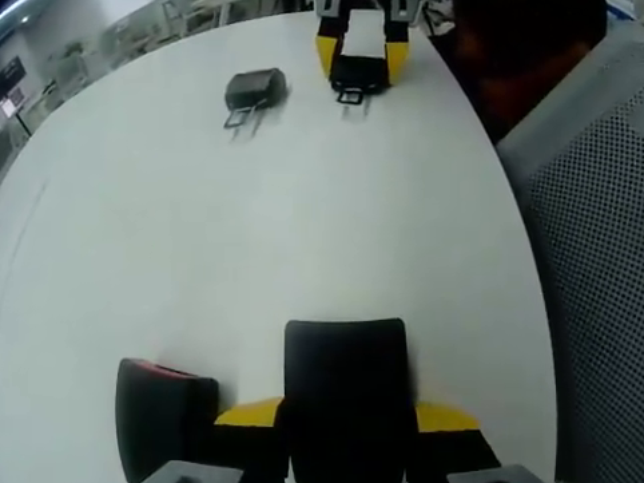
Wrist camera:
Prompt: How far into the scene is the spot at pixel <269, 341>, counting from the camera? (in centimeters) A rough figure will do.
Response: It's 14 cm away.

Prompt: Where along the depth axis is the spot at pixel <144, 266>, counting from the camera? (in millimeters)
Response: The spot at pixel <144, 266> sits about 164 mm away.

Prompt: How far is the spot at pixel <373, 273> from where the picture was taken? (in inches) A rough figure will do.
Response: I'd estimate 6 in.

